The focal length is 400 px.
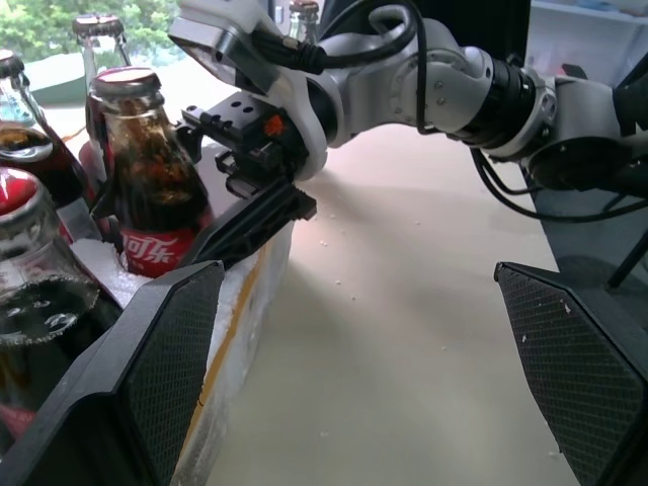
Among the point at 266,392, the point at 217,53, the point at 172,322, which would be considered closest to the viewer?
the point at 172,322

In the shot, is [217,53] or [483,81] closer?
[217,53]

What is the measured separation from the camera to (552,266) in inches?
13.80

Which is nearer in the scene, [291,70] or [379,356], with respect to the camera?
[291,70]

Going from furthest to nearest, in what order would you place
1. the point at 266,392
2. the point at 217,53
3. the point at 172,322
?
the point at 266,392 > the point at 217,53 > the point at 172,322

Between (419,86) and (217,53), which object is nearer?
(217,53)

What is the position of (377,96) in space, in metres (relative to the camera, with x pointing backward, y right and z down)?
(-0.257, 0.034, -0.095)

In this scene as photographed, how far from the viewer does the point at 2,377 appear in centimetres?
12.5

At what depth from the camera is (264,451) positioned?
22.2 cm

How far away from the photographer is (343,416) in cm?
24.1

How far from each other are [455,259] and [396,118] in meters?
0.145

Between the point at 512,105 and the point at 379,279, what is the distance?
0.530 feet

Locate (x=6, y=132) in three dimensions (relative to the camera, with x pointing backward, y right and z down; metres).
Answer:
(-0.188, -0.152, -0.054)

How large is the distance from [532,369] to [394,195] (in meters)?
0.358

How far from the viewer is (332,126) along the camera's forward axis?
0.821 feet

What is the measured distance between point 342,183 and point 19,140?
0.988 ft

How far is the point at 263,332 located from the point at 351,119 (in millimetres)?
157

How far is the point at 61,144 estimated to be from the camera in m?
0.206

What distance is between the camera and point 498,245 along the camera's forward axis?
374mm

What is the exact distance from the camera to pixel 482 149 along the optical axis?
0.306 m

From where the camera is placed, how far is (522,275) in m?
0.087

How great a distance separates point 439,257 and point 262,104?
21.8 cm

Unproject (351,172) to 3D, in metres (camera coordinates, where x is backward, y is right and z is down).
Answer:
(-0.461, 0.031, -0.082)
